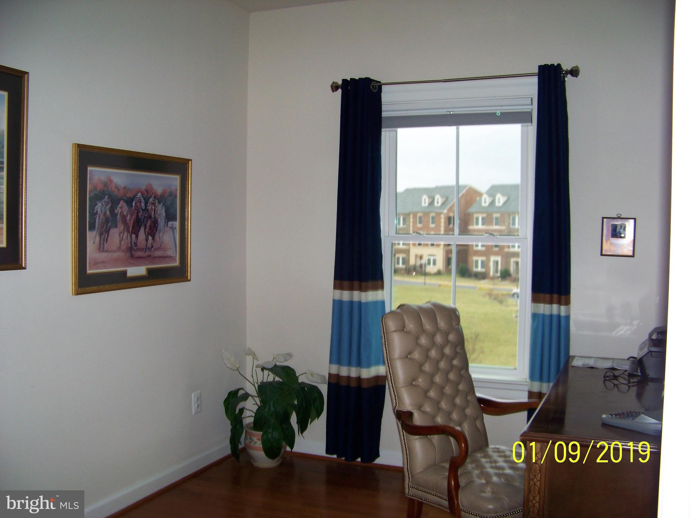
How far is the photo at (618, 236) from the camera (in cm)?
366.8
